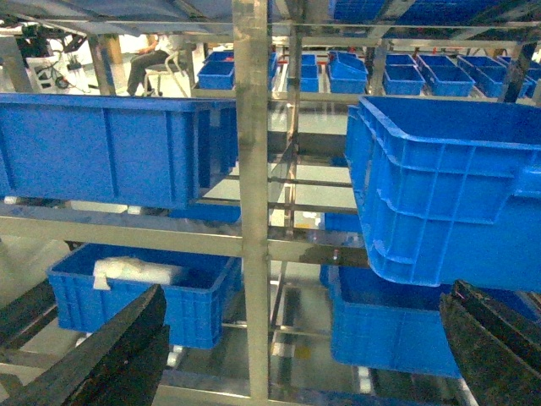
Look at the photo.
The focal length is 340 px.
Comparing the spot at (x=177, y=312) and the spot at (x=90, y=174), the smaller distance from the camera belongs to the spot at (x=90, y=174).
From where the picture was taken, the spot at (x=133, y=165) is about fifty-five centimetres away.
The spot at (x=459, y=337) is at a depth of nine centimetres.
